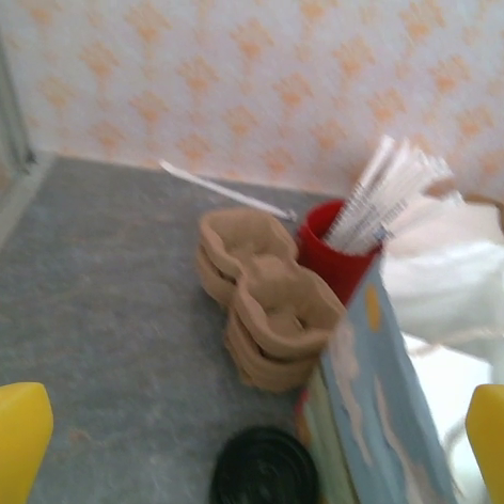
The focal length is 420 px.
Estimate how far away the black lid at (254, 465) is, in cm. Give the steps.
Actual size ≈ 8.8 cm
Edges: (216, 465), (314, 465)
Size in the image = 314 - 216 = 98 px
Depth = focal length * actual size / size in the image = 420 * 8.8 / 98 = 37.7 cm
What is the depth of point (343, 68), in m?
0.598
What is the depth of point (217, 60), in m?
0.595
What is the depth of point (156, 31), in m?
0.570
